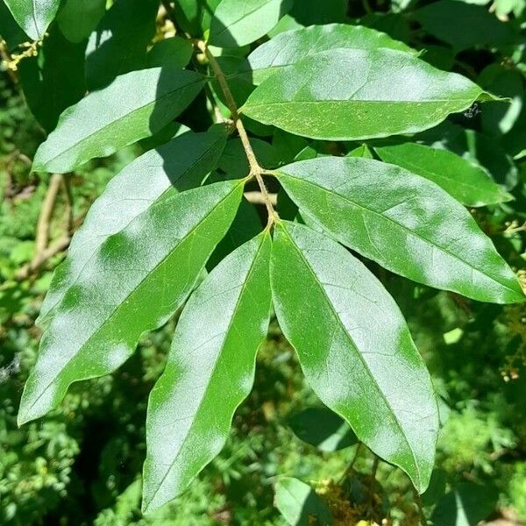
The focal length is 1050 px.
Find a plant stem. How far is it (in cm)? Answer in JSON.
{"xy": [241, 131], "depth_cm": 36.0}
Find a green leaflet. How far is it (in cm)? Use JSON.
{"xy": [206, 371], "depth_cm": 30.1}
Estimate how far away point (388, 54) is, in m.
0.336
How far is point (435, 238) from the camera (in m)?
0.314
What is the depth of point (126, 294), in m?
0.308
